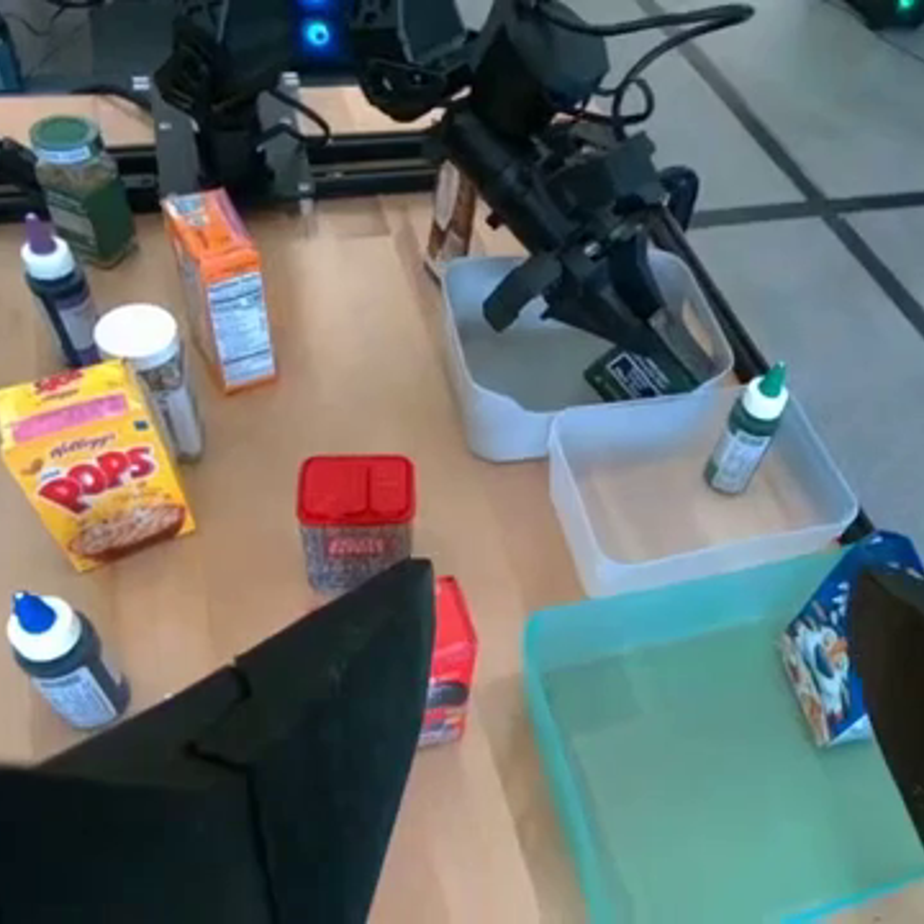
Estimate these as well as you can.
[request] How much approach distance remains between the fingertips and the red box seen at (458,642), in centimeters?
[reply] About 23.6 centimeters along the axis.
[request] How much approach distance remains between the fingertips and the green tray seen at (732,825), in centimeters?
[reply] About 27.6 centimeters along the axis.
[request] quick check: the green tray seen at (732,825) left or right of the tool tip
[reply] It's right for the green tray seen at (732,825).
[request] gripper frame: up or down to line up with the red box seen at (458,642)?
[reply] In gripper coordinates, the vertical direction toward the red box seen at (458,642) is down.
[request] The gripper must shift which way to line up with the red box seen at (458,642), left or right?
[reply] My answer: left.
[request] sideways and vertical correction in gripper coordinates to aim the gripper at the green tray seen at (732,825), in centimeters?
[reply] It's 8.1 centimeters to the right and 30.9 centimeters down in the gripper's frame.
